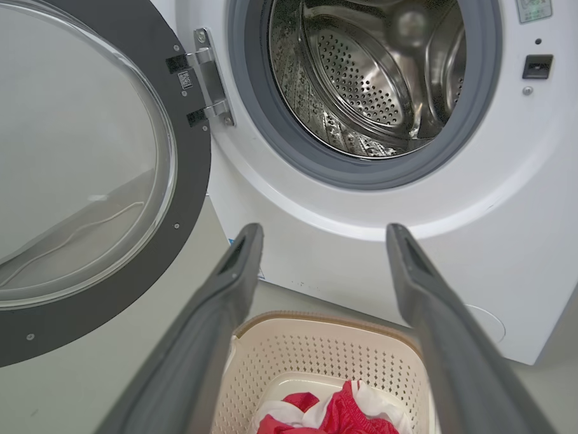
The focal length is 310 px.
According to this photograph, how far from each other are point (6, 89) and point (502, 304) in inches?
26.40

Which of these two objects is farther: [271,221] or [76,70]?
[271,221]

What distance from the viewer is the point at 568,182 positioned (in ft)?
0.968

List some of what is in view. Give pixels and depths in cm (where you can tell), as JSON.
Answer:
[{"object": "door", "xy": [73, 335]}, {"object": "machine", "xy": [549, 181], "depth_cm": 30.5}]

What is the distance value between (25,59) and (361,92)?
2.047ft

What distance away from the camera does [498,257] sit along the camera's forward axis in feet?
1.276

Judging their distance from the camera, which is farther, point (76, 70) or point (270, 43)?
point (270, 43)

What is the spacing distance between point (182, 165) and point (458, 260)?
1.389 ft

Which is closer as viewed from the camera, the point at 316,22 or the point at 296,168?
the point at 296,168

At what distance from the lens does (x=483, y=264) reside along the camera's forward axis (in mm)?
408

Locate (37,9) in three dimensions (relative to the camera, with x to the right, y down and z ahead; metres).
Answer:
(-0.265, -0.219, 0.339)

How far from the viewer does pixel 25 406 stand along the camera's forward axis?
655mm

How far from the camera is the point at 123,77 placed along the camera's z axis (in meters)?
0.407

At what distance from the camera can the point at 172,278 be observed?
2.864 feet

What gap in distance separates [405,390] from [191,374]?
1.688 ft

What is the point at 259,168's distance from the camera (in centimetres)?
55.5

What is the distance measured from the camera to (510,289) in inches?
16.09

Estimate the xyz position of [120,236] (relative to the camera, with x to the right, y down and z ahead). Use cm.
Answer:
(-23.2, 2.7, 45.3)
